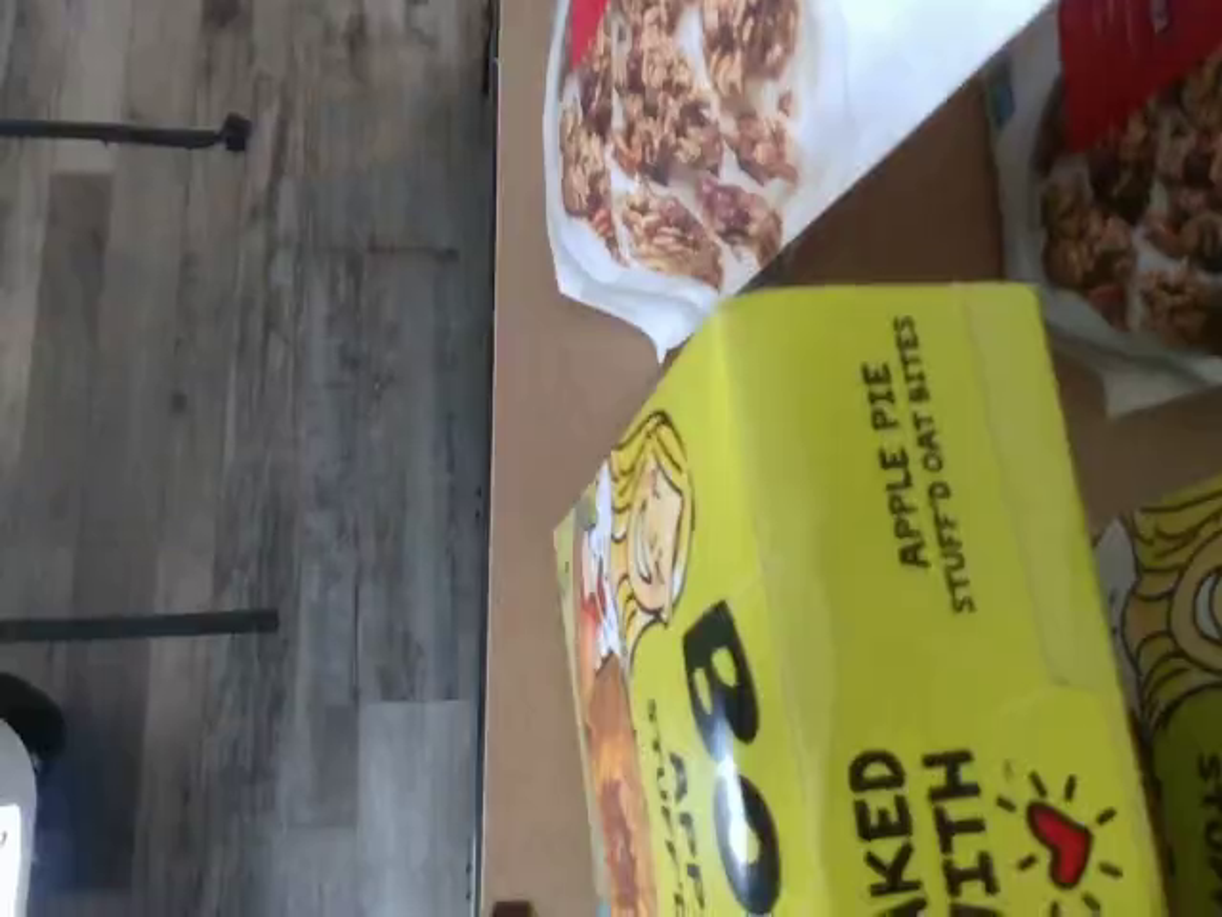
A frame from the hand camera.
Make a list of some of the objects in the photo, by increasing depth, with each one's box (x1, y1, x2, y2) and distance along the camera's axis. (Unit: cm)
- yellow snack box: [556, 285, 1163, 917]; 14.5 cm
- yellow snack box: [1096, 478, 1222, 915]; 22.7 cm
- white granola bag: [542, 0, 1044, 355]; 23.4 cm
- white granola bag: [985, 8, 1222, 415]; 28.4 cm

